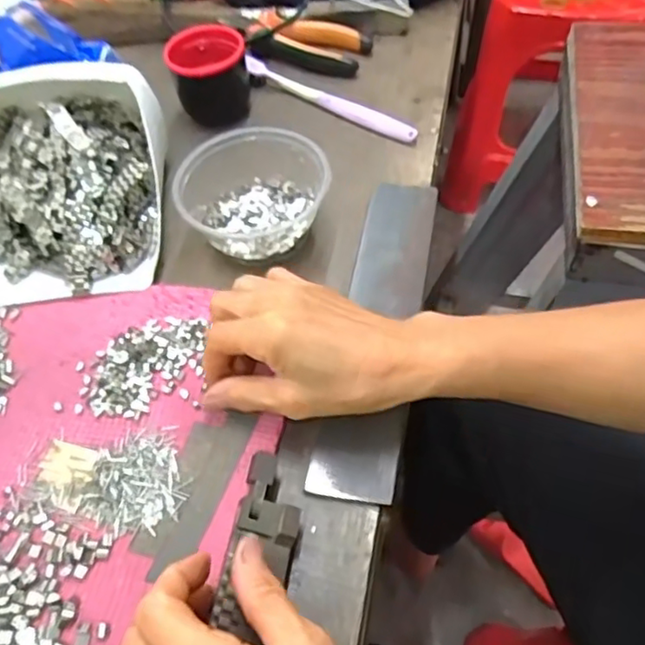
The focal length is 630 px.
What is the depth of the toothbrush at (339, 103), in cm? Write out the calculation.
Edges: (245, 65), (416, 139)
Actual size parallel to the image plane ≈ 16.3 cm
Size in pixels = √((416 - 245)² + (139 - 65)²) = 186 px
Distance from the camera = focal length · actual size / size in pixels = 630 · 16.3 / 186 = 55.2 cm
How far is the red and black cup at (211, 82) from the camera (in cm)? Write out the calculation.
Edges: (207, 23), (208, 128)
Actual size parallel to the image plane ≈ 9.0 cm
Size in pixels = √((208 - 207)² + (128 - 23)²) = 105 px
Distance from the camera = focal length · actual size / size in pixels = 630 · 9.0 / 105 = 54.0 cm
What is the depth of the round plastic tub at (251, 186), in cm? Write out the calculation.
Edges: (170, 187), (329, 187)
Actual size parallel to the image plane ≈ 11.6 cm
Size in pixels = 329 - 170 = 159 px
Distance from the camera = focal length · actual size / size in pixels = 630 · 11.6 / 159 = 46.0 cm
